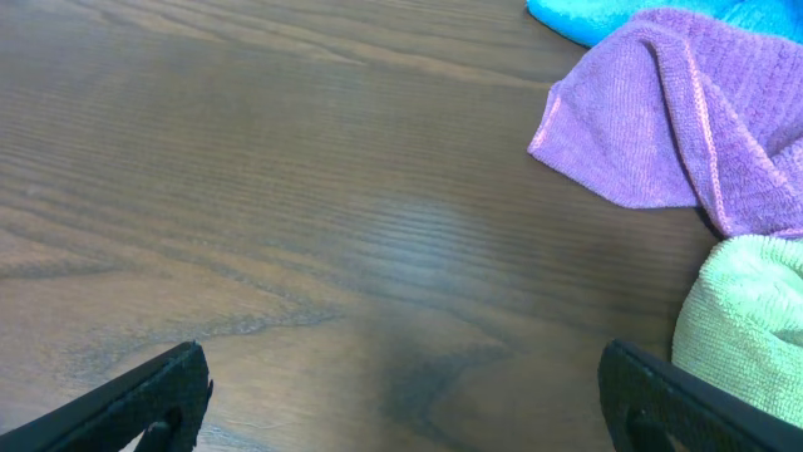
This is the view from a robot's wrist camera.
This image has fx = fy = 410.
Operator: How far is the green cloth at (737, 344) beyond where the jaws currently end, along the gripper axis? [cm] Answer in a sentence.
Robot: The green cloth lies ahead of the gripper tips, along the gripper axis, by 5.8cm.
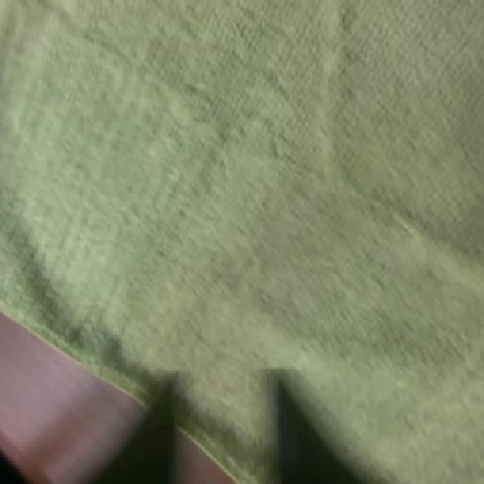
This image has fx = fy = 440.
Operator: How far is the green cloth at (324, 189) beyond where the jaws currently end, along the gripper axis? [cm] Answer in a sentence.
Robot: The green cloth at (324, 189) lies ahead of the gripper tips, along the gripper axis, by 9.8cm.
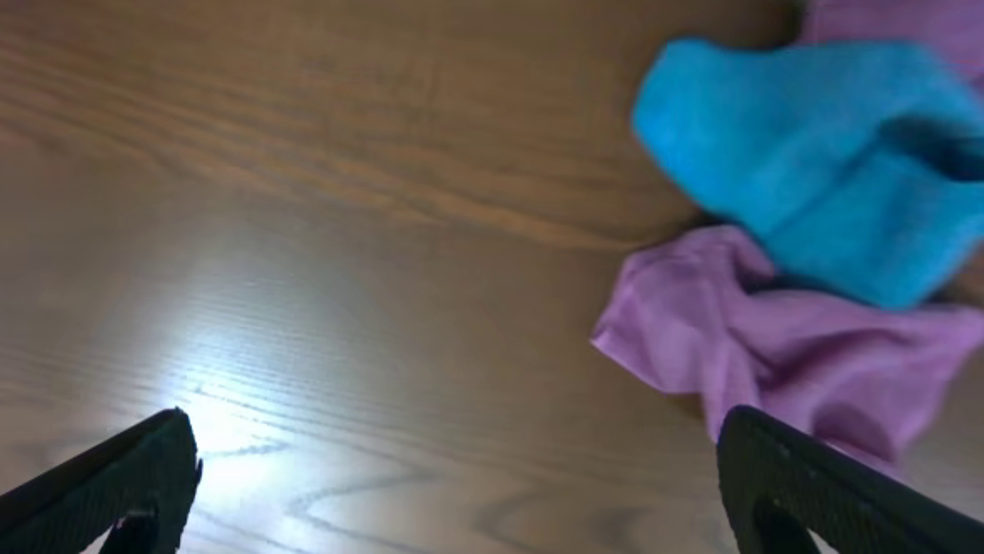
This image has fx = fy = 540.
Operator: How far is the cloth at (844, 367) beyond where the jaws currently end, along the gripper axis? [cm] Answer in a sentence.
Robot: The cloth at (844, 367) lies ahead of the gripper tips, along the gripper axis, by 23.4cm.
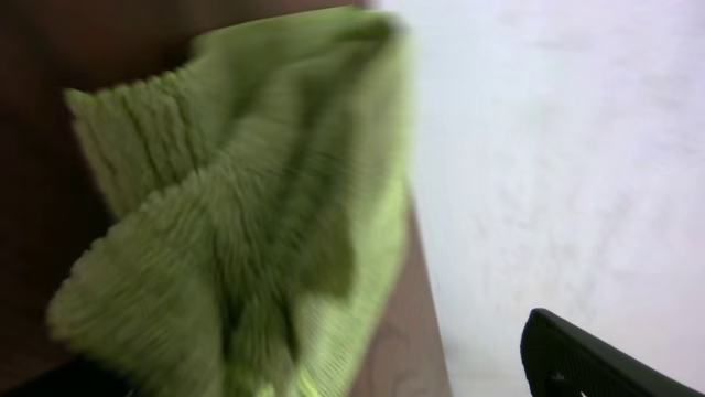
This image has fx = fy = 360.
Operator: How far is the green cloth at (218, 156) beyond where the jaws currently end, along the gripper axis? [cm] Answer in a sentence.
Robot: The green cloth lies ahead of the gripper tips, along the gripper axis, by 3.8cm.
